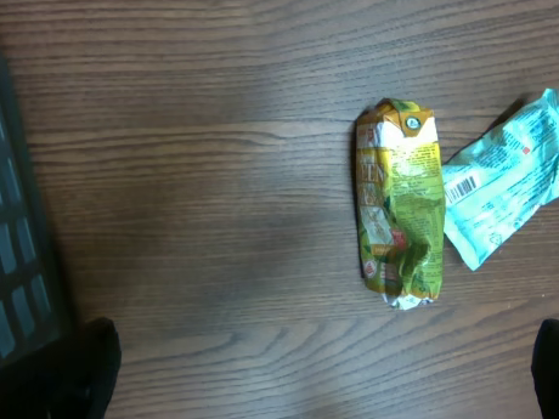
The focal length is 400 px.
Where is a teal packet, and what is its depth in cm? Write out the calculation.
Pixel: (525, 165)
Opposite edges: (482, 136), (535, 211)
Size in pixels = √((535 − 482)² + (211 − 136)²) = 92 px
Physical size ≈ 7.0 cm
Distance from the camera = focal length × physical size ÷ size in pixels = 400 × 7.0 ÷ 92 = 30.4 cm
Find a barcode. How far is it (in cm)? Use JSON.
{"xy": [466, 187], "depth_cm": 29.4}
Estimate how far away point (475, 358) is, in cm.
33.9
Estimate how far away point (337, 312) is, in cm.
31.7
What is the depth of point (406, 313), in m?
0.325
